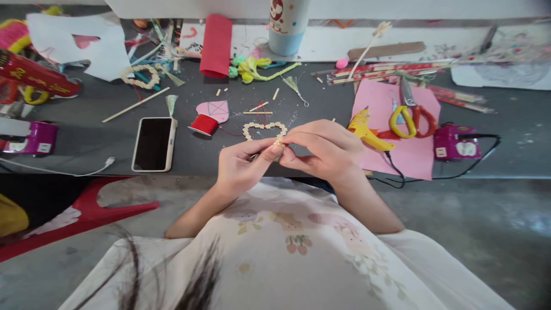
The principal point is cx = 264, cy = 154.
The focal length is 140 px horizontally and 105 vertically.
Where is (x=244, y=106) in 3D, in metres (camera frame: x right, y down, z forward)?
(-0.049, -0.159, 0.337)

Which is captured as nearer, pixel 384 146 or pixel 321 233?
pixel 321 233

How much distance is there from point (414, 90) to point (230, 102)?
458 millimetres

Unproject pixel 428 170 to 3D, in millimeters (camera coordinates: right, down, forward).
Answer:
(391, 49, 325)

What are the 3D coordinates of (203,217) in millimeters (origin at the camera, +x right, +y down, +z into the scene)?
(-91, 125, 205)

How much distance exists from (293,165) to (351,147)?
2.43 inches

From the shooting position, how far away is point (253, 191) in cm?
28.2

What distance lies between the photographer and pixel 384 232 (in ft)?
0.71

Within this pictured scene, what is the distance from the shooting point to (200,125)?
29.1 centimetres

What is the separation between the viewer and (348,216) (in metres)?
0.20

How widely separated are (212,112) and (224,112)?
2.9 cm

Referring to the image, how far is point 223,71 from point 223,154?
0.31 m

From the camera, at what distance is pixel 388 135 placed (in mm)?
325

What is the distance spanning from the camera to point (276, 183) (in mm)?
363

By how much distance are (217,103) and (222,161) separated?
258 mm

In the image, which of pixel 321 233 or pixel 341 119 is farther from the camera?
pixel 341 119

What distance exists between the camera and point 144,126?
32.0 centimetres

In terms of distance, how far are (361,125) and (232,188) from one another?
12.86 inches

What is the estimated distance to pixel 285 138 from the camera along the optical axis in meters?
0.15

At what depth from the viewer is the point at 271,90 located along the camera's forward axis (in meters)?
0.34
